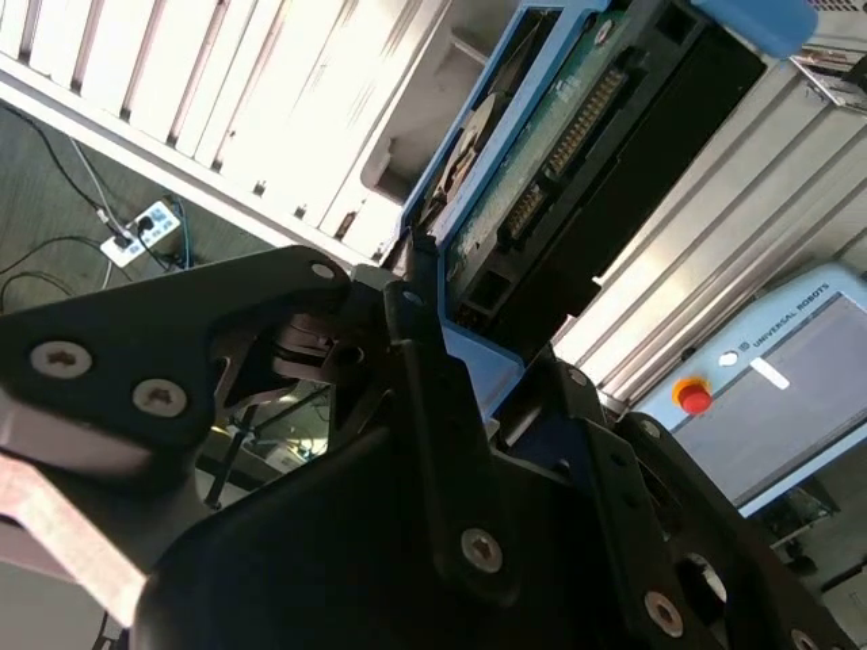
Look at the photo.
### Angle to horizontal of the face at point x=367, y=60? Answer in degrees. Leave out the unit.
0

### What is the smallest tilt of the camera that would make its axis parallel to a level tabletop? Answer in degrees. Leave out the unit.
58

